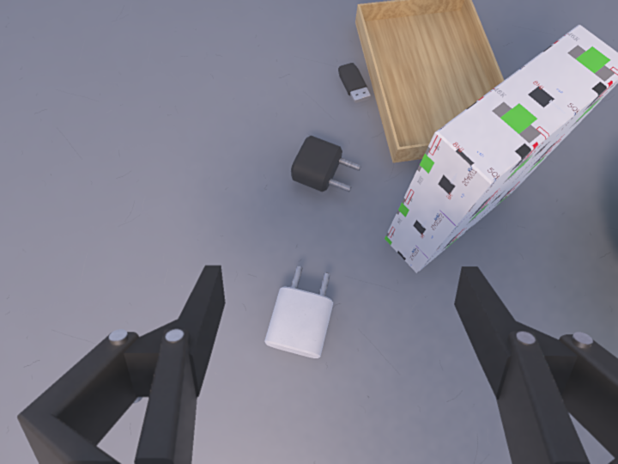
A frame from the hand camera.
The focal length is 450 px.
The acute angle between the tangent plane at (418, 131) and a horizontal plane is 0 degrees.
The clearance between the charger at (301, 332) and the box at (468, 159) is 5 centimeters.
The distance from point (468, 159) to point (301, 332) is 14 centimeters.
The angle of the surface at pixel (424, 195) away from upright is 0 degrees.
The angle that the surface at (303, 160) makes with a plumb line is 88 degrees.
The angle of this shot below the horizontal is 68 degrees.
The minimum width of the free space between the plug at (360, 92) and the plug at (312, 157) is 5 centimeters.
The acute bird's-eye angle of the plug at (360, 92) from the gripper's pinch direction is 69 degrees.
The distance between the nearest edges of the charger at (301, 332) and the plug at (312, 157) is 6 centimeters.
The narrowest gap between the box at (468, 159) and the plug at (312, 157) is 4 centimeters.
